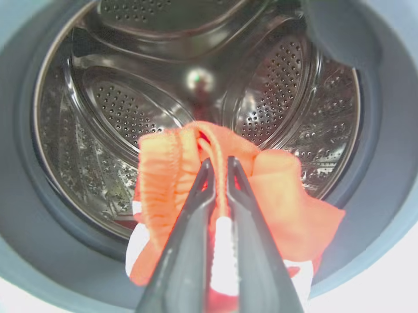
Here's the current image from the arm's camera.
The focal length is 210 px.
foreground pick, the washing machine seen at (x=409, y=143) vs the point at (x=106, y=214): the washing machine seen at (x=409, y=143)
nearest to cam (the point at (x=92, y=278)|the point at (x=47, y=11)): the point at (x=47, y=11)
camera depth of the point at (x=412, y=243): 18.5 centimetres
the point at (x=412, y=275) depth from viewpoint: 21.1 centimetres
